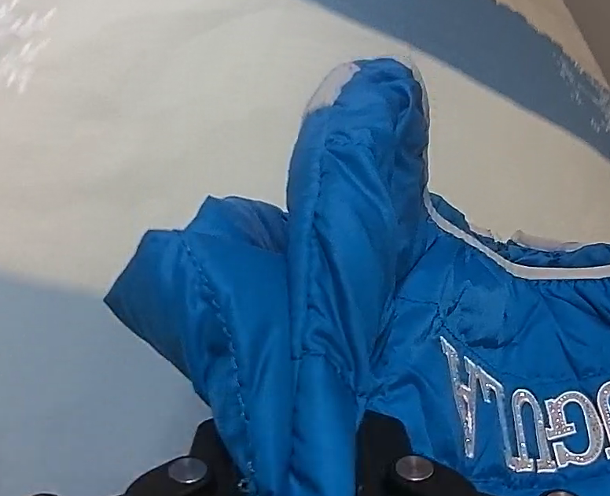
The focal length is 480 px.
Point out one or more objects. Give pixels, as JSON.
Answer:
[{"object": "blue jacket", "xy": [574, 386]}]

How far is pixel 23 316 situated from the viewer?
0.232m

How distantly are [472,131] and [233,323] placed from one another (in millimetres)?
450

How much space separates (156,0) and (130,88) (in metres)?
0.108

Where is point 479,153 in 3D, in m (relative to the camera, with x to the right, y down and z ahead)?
(0.180, -0.097, 0.467)

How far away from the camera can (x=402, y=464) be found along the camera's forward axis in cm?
7.8

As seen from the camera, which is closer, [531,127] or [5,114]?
[5,114]

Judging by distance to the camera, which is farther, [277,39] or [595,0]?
[595,0]

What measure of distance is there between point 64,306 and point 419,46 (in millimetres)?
458

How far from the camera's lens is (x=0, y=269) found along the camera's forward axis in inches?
9.25

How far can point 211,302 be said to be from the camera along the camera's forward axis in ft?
0.330

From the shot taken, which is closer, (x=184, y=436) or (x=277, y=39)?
(x=184, y=436)

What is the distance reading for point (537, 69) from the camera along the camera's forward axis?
66.5 cm

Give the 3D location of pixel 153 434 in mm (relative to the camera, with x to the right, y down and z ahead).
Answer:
(-81, 101, 237)

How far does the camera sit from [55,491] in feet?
0.661

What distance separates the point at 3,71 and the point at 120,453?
0.270 metres

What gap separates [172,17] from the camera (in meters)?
0.361

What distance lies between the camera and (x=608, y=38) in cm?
129.5
